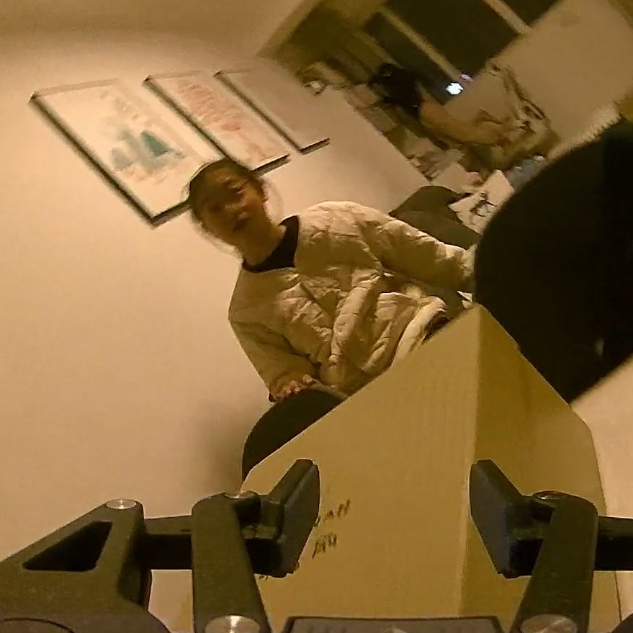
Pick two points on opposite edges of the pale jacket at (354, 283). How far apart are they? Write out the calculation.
True size ≈ 52.7 cm
Opposite edges: (259, 373), (413, 228)
Apparent size = √((413 - 259)² + (373 - 228)²) = 212 px
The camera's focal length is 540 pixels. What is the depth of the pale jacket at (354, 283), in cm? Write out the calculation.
Depth = focal length × true size / apparent size = 540 × 52.7 / 212 = 134.2 cm
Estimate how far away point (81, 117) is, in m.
1.628
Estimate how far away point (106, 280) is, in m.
1.346
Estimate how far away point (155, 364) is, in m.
1.317
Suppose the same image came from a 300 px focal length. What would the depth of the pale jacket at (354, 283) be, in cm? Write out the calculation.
Depth = focal length × true size / apparent size = 300 × 52.7 / 212 = 74.6 cm
